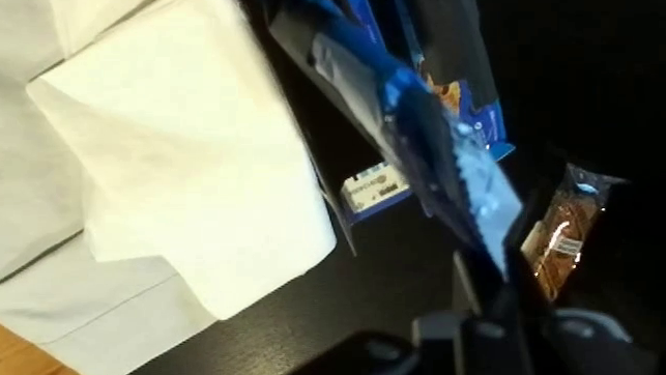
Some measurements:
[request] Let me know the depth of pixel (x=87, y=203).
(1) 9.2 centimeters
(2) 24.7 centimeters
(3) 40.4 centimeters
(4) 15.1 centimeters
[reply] 3
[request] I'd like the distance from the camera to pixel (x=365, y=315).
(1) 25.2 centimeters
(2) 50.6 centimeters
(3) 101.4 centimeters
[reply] 2
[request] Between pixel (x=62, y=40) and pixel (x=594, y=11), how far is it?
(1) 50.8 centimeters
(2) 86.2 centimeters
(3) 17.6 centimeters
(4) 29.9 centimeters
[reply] 4
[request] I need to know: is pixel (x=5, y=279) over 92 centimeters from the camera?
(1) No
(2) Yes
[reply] 1
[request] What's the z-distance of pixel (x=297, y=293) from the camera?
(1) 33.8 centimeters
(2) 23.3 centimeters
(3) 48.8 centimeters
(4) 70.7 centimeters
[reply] 3
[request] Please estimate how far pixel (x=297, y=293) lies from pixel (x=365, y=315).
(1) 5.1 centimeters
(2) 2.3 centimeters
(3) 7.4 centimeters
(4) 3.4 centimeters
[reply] 1
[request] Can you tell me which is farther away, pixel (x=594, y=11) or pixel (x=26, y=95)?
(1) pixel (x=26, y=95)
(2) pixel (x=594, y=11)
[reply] 2
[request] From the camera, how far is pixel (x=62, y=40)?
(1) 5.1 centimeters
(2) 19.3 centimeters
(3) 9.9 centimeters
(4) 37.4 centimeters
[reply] 4
